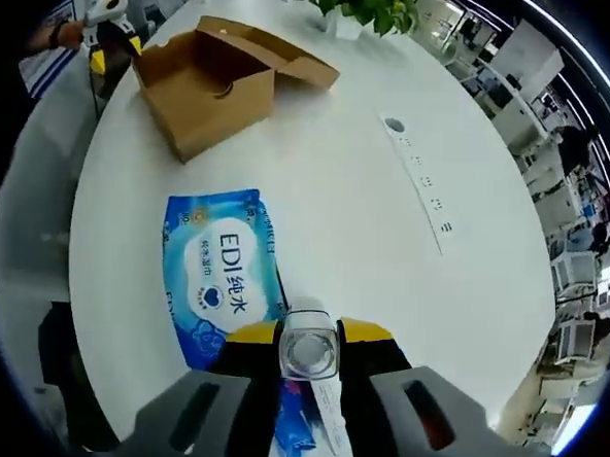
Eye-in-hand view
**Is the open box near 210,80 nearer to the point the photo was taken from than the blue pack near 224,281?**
nope

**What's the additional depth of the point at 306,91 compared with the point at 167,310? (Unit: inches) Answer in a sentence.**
Behind the point at 167,310, at a greater camera distance, sits the point at 306,91, by 5.8 inches.

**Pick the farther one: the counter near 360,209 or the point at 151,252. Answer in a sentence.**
Of the counter near 360,209 and the point at 151,252, the one with the larger depth is the counter near 360,209.

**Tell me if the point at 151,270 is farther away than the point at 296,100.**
nope

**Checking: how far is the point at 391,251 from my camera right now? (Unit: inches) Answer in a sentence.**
The point at 391,251 lies at roughly 10.4 inches from the camera.

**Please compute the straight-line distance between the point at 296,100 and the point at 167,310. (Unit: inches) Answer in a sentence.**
The real-world distance between the point at 296,100 and the point at 167,310 is approximately 14.5 inches.

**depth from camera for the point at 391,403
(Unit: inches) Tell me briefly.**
The point at 391,403 sits 1.7 inches from the camera.

